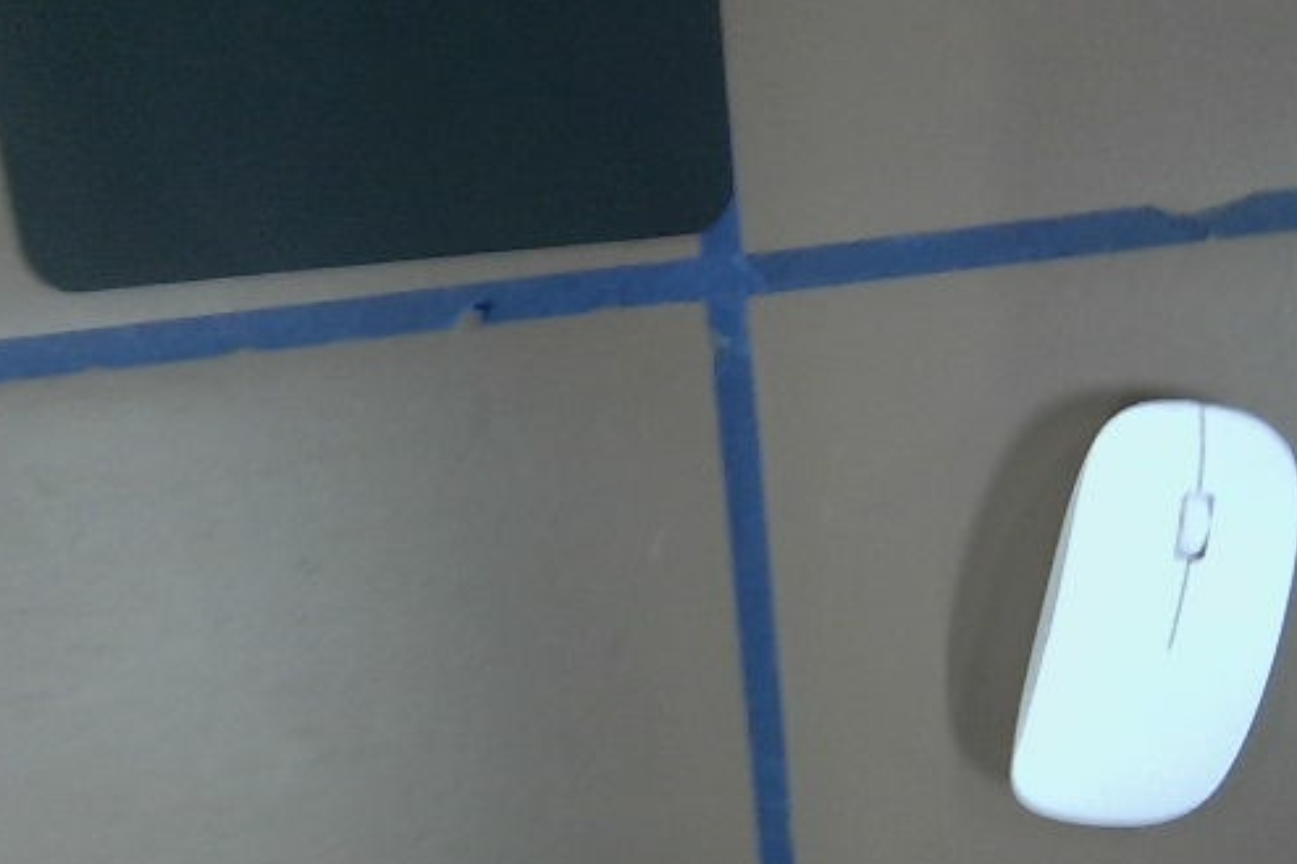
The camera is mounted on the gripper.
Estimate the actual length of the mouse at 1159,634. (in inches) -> 4.5 inches
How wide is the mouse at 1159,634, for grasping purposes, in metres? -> 0.060 metres
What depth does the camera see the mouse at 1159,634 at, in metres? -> 0.305 metres
